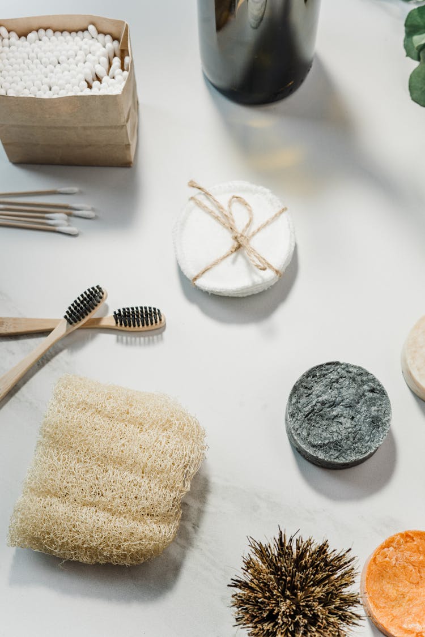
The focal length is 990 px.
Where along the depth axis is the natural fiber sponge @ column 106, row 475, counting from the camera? 55.9 centimetres
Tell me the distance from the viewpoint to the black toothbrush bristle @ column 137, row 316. 61.6 centimetres
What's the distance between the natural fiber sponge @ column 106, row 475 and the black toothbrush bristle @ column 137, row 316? 10.7 centimetres
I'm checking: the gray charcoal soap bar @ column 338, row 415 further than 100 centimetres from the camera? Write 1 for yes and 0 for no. 0
